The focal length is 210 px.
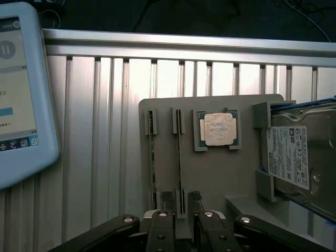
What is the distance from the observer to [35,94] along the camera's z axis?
0.255m

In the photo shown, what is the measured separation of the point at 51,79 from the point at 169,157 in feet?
0.650

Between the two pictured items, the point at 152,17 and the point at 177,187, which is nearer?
the point at 177,187

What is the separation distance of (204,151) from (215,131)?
3.4cm

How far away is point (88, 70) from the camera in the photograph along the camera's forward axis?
29.2 centimetres

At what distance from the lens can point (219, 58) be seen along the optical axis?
300mm

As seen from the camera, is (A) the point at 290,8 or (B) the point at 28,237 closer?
(B) the point at 28,237

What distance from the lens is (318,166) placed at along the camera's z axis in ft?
0.598

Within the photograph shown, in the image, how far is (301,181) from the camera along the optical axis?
0.205 m

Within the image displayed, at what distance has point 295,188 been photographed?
215 mm

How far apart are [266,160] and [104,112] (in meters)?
0.231

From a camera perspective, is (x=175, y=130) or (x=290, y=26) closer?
(x=175, y=130)

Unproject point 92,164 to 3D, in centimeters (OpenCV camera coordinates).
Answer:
(-10.6, 5.0, 29.0)

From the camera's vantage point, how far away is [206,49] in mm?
301

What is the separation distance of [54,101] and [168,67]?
167mm

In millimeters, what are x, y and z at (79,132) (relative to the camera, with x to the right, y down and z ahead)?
(-123, 6, 290)

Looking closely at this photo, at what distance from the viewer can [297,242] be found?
82 millimetres

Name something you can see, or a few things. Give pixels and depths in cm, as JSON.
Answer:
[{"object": "tablet", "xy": [21, 88], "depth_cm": 25.6}, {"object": "processor chip", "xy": [219, 129], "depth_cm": 27.6}, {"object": "hard drive", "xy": [294, 157], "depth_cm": 21.5}, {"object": "ram", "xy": [179, 157], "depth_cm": 26.2}]
